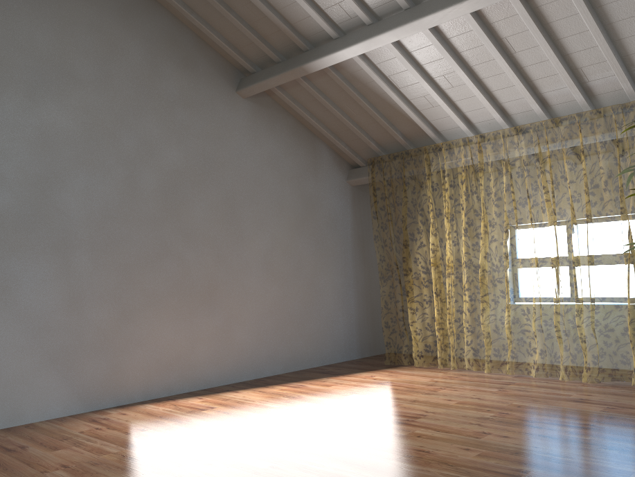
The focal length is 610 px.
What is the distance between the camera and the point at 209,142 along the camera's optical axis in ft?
22.0

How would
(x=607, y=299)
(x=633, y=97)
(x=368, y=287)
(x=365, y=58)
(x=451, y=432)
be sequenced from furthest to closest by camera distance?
(x=607, y=299) > (x=368, y=287) > (x=365, y=58) > (x=633, y=97) > (x=451, y=432)

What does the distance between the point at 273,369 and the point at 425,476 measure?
3.89 metres

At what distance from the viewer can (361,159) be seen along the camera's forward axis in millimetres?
8039

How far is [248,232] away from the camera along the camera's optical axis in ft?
22.9

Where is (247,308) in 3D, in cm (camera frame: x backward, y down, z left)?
(-689, 78, 78)

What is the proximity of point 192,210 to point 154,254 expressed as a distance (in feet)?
2.15

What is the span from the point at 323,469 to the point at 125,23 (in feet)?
15.4

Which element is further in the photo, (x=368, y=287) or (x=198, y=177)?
(x=368, y=287)

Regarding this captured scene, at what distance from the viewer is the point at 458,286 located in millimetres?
16243

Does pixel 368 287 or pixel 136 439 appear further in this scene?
pixel 368 287

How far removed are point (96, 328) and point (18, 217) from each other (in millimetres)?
1202

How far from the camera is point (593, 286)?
60.2ft

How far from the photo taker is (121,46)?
6051 millimetres

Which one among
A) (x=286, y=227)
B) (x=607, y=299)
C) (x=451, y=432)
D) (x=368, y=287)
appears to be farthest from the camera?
(x=607, y=299)

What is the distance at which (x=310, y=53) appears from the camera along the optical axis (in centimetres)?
621

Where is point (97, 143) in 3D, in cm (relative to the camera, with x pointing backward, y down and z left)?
(-580, -89, 206)

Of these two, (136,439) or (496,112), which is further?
(496,112)

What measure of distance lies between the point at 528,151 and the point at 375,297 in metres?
7.71

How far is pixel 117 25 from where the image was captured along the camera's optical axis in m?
6.04

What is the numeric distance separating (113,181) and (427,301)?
1234cm

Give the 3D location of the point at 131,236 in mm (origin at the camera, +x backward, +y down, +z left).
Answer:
(-5968, -23, 1803)

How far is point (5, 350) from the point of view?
5.10m
